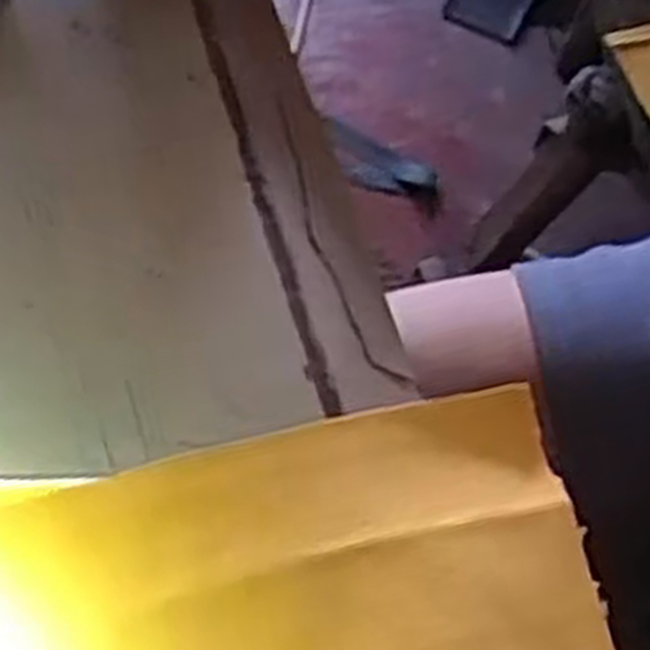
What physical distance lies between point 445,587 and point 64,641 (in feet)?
0.301

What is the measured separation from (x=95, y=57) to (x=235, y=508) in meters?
0.150

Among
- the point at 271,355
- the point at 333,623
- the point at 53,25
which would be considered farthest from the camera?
the point at 53,25

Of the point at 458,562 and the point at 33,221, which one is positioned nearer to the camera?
the point at 458,562

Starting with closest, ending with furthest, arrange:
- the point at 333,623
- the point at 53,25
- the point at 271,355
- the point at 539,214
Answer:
the point at 333,623, the point at 271,355, the point at 53,25, the point at 539,214

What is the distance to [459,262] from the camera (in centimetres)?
104.0

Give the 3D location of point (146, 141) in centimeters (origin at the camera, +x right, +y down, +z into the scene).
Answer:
(-5.2, -5.4, 35.4)

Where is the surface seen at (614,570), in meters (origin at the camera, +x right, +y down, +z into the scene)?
(0.123, 0.105, 0.528)

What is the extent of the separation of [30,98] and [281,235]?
0.086 meters

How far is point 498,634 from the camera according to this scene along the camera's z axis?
0.977ft

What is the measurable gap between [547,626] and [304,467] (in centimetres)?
7.2

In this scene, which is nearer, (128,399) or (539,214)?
(128,399)

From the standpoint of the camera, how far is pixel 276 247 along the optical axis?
341mm

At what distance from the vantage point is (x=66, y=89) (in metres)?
0.358

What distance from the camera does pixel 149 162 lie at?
351mm

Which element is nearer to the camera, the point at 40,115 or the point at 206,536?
the point at 206,536

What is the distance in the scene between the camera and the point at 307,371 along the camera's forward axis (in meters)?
0.324

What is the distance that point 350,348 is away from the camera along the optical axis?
33.8 cm

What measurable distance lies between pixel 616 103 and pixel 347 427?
24.39 inches

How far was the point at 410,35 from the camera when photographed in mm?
1389

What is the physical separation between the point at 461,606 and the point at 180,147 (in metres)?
0.152

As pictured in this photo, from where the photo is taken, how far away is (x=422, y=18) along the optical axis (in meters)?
1.393

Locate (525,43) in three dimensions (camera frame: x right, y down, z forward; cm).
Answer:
(22.9, -32.4, 142.6)
